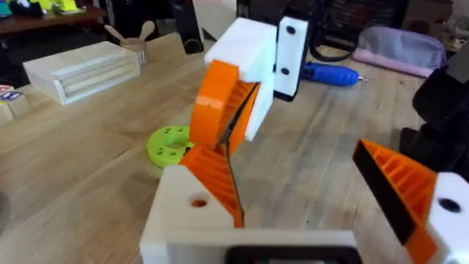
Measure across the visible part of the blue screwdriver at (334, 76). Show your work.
True size ≈ 4.5 cm
Edges: (333, 84), (336, 65)
Size in pixels = sqrt((336 - 333)^2 + (84 - 65)^2) = 19 px
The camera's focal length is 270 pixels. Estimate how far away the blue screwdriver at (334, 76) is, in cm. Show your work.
Distance from the camera = focal length * true size / size in pixels = 270 * 4.5 / 19 = 63.9 cm
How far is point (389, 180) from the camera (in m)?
0.132
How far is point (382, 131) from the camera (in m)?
0.515
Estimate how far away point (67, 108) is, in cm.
50.0
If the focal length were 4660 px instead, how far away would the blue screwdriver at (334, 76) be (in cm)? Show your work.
Distance from the camera = focal length * true size / size in pixels = 4660 * 4.5 / 19 = 1103.7 cm
